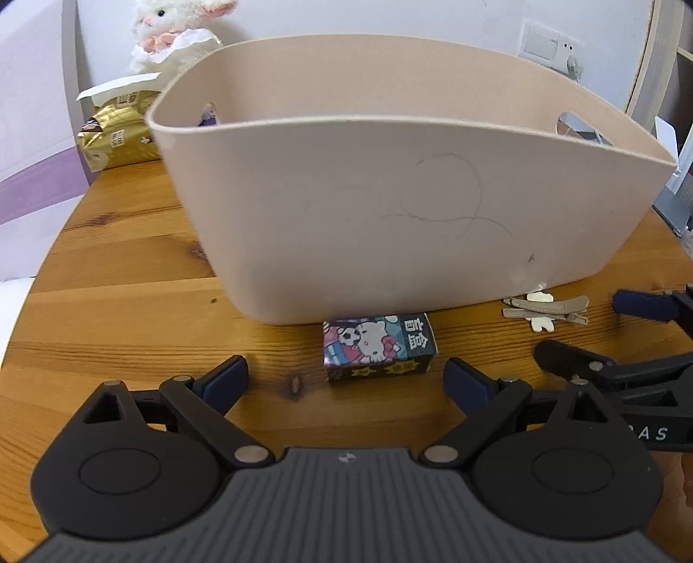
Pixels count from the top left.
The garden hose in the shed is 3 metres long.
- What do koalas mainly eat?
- Koalas mainly eat eucalyptus leaves.
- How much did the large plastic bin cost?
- Can't tell from the photo.
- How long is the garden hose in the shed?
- 3 metres.
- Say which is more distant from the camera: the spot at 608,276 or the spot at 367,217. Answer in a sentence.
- Seen from the camera, of the spot at 608,276 and the spot at 367,217 the further one is the spot at 608,276.
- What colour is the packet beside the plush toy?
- Mostly gold.
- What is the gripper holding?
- Nothing.
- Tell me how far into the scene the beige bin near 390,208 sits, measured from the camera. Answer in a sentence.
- The camera's distance to the beige bin near 390,208 comes out to 0.099 meters.
